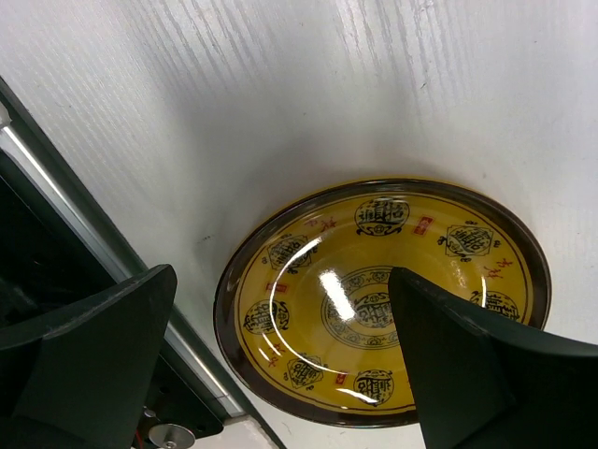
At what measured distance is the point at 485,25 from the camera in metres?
0.120

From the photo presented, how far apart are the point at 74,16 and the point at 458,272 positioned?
0.179 meters

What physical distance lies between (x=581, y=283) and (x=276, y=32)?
0.582 feet

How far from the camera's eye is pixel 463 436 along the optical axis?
0.084m

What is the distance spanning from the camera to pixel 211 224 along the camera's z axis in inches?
6.31

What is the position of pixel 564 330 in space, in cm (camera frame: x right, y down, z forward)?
(14.0, 5.2, 18.8)

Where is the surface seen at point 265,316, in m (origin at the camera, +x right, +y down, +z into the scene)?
(-0.014, 0.042, 0.178)

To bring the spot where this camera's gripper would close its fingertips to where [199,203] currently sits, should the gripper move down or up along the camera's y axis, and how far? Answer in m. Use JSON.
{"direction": "up", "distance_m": 0.028}

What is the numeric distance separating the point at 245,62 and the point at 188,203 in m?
0.062

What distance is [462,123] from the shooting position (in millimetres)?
136

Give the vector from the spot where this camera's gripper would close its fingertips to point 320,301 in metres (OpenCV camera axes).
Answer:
(0.017, 0.017, 0.027)

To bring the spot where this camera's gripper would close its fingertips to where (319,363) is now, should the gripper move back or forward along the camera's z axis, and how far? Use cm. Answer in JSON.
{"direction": "forward", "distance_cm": 4.6}

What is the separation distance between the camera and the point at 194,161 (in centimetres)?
14.5

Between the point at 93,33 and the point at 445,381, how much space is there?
15.4 centimetres

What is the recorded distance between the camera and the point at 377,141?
0.459 feet

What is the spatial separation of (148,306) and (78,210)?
6.6 centimetres

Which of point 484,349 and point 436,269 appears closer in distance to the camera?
point 484,349

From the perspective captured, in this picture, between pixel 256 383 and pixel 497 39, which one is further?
pixel 256 383

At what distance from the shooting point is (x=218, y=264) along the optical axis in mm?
171

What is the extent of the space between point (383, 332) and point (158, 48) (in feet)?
0.523

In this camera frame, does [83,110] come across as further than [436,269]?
No

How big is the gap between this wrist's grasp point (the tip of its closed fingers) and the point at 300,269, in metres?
0.019

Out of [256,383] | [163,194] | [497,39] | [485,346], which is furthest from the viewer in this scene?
[256,383]

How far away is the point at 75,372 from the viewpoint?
3.27 inches

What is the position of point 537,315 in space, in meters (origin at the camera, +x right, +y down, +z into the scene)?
(0.109, 0.038, 0.162)

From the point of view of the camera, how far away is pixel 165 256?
169 mm

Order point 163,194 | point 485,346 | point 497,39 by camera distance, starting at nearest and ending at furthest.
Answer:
point 485,346, point 497,39, point 163,194
